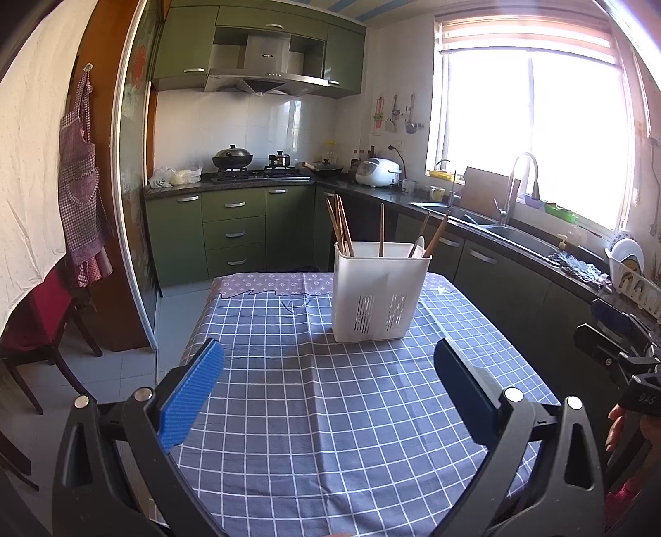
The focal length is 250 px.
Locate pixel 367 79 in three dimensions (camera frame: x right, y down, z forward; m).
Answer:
(0.348, -1.724, 1.800)

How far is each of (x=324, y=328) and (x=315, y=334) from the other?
0.084 ft

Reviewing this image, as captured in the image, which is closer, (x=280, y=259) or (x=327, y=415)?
(x=327, y=415)

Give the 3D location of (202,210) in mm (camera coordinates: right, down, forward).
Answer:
(-861, -414, 1552)

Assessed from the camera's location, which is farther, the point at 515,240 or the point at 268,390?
the point at 515,240

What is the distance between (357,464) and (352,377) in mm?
140

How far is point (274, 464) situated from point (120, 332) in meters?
1.402

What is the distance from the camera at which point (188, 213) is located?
150.6 centimetres

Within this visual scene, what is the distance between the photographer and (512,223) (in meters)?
1.137

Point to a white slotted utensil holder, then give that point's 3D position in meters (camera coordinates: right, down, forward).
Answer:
(378, 291), at (0.075, 0.031, 0.375)

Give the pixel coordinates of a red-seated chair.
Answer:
(41, 322)

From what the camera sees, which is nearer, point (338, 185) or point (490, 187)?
point (490, 187)

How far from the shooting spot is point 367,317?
395 mm

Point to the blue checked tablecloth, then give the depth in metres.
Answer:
[331, 413], 0.289 metres

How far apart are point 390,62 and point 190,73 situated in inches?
62.74

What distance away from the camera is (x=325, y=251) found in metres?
1.973

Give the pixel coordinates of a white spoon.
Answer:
[418, 244]

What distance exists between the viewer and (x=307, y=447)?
0.241 metres

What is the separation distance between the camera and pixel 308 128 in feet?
7.197

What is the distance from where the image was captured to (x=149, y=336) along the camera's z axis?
1.120m

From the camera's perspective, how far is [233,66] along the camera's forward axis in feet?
5.026
